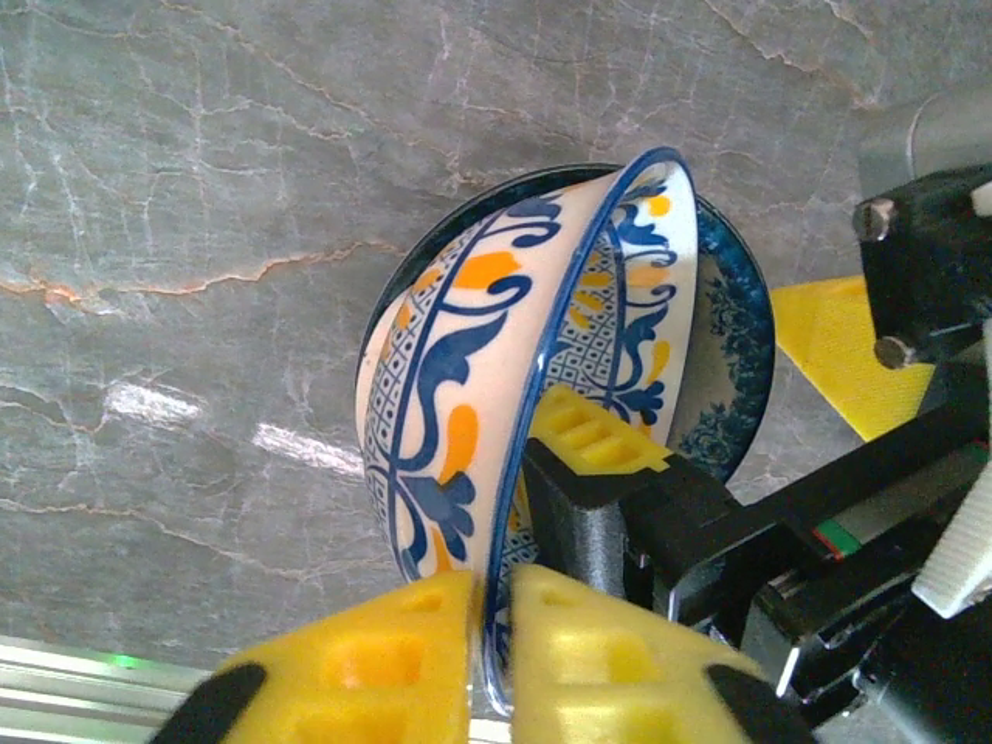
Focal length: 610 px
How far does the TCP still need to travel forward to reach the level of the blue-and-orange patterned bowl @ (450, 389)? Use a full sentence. To be level with the blue-and-orange patterned bowl @ (450, 389), the gripper must still advance 1.9 cm.
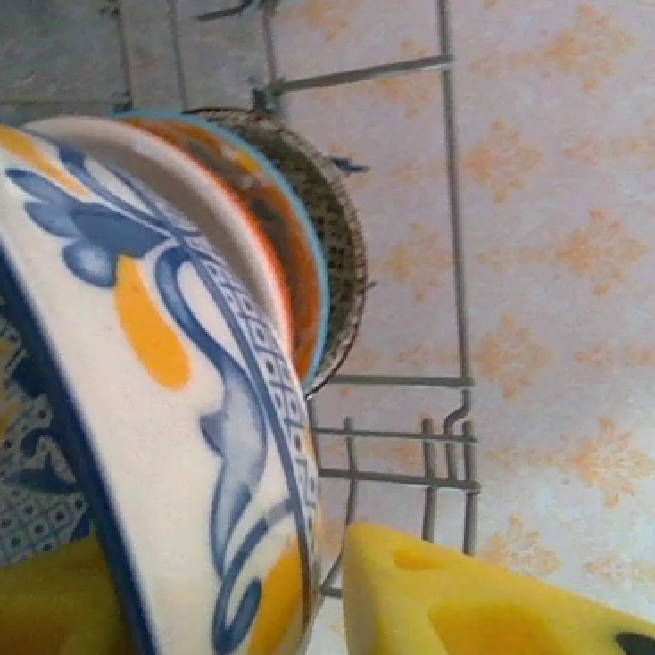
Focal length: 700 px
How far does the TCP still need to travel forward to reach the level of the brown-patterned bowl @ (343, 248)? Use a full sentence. To be level with the brown-patterned bowl @ (343, 248), the gripper must still advance 15.0 cm.
